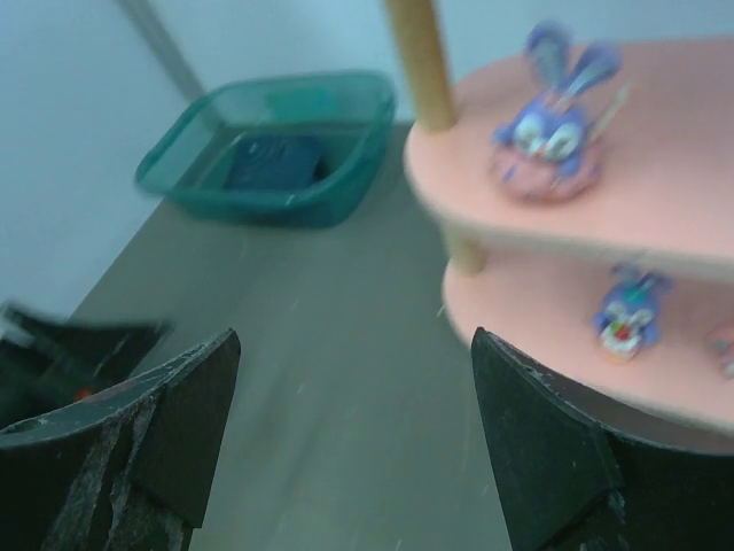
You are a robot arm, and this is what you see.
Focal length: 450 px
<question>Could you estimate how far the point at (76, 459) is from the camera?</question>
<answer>Depth: 64 mm.</answer>
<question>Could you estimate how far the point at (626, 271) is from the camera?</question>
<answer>Depth: 300 mm.</answer>
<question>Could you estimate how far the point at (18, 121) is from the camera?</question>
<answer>Depth: 588 mm.</answer>
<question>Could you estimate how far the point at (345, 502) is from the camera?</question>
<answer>Depth: 373 mm.</answer>
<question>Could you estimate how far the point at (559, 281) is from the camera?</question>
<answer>Depth: 400 mm.</answer>
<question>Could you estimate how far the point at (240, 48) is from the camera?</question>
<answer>Depth: 713 mm.</answer>
